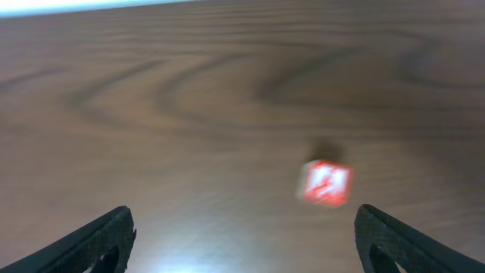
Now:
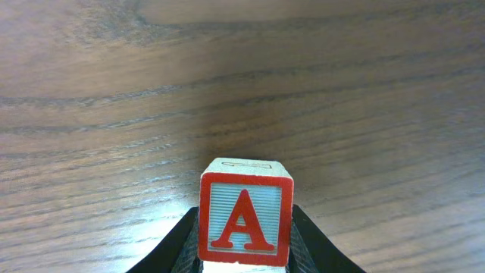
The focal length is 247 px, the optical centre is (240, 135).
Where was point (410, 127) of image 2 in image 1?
[392, 162]
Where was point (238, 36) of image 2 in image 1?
[311, 110]
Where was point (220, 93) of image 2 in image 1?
[300, 134]
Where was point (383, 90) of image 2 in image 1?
[379, 143]
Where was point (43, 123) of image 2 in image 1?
[213, 138]
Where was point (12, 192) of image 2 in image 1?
[192, 168]
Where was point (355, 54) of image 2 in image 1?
[366, 124]
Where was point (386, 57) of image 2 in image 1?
[381, 127]
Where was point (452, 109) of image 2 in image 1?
[413, 156]
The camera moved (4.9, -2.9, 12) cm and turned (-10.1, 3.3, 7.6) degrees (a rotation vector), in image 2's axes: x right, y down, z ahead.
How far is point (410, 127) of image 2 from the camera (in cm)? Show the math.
In image 1: (392, 162)
Lens distortion: small
Corrected for the turn = (392, 162) rotated by (10.1, -3.3, -7.6) degrees = (373, 99)
Parallax in x = 373 - 410 = -37 px
Pixels from centre = 373 - 240 = 133 px
Depth = (focal length * move right - pixels from centre * move ahead) / parallax = (247 * 4.9 - 133 * 12) / (-37) = (1210.3 - 1596) / (-37) = -385.7 / (-37) = 10.4 cm
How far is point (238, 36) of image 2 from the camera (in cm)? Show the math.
In image 1: (311, 110)
Lens distortion: small
Corrected for the turn = (311, 110) rotated by (10.1, -3.3, -7.6) degrees = (291, 57)
Parallax in x = 291 - 238 = 53 px
Pixels from centre = 291 - 240 = 51 px
Depth = (focal length * move right - pixels from centre * move ahead) / parallax = (247 * 4.9 - 51 * 12) / 53 = (1210.3 - 612) / 53 = 598.3 / 53 = 11.3 cm
